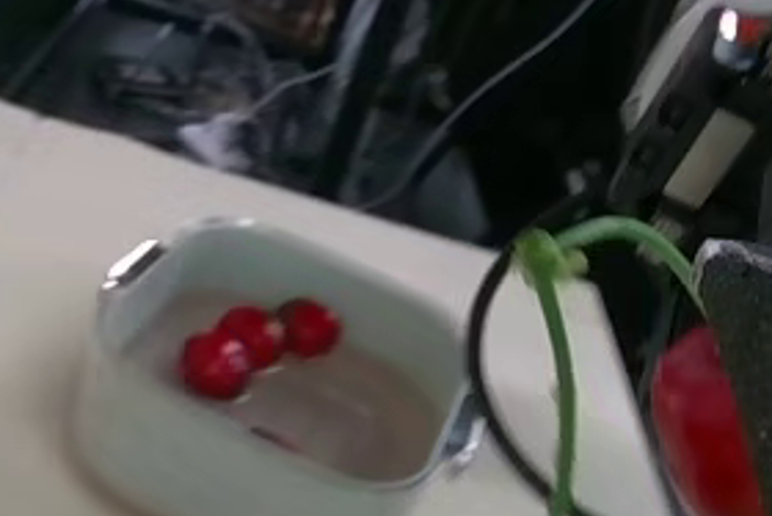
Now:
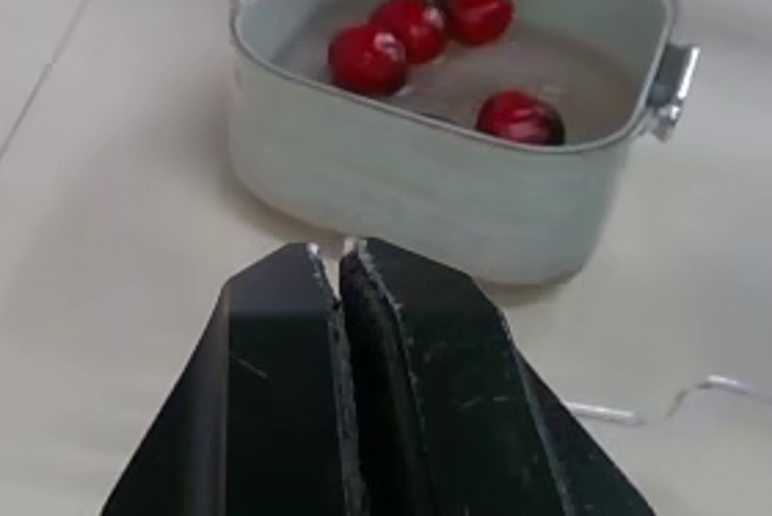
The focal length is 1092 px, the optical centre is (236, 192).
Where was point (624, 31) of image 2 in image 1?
[432, 366]
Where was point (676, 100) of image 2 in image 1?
[469, 449]
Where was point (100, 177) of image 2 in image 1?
out of view
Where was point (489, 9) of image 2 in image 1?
[321, 328]
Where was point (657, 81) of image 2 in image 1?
[455, 428]
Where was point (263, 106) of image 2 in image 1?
[116, 401]
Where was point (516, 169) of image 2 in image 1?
[330, 499]
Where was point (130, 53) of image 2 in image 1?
out of view
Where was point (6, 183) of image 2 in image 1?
out of view
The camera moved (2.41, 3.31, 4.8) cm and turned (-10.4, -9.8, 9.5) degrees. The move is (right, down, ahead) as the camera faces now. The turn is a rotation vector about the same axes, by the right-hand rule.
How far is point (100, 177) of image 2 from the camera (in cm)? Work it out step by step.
Same point in image 1: out of view, so can't triangulate
Estimated depth ≈ 43.0 cm
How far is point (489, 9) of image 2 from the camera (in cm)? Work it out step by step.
Same point in image 1: (321, 328)
Lens distortion: small
With the camera's turn undone = (321, 328) rotated by (10.4, 9.8, -9.5) degrees = (518, 98)
Disparity in y = 98 - 9 = 89 px
Pixels from centre = 98 - 192 = -94 px
Depth = (focal length · move down - pixels from centre · move ahead) / disparity = (1092 · 3.31 - (-94) · 4.8) / 89 = (3614.52 - (-451.2)) / 89 = 4065.72 / 89 = 45.7 cm
